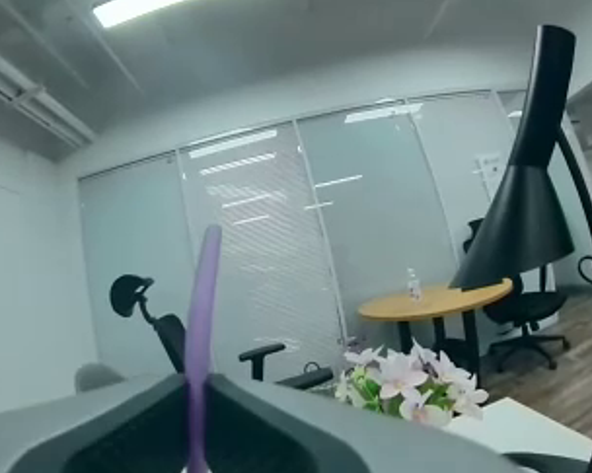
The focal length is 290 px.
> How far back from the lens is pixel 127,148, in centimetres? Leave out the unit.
238.2
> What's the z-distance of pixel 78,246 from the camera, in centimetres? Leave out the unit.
221.9
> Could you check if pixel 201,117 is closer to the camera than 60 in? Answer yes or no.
no
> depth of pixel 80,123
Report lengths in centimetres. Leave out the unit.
203.6
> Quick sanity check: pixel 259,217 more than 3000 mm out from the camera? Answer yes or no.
no
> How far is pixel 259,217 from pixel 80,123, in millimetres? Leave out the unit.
1842
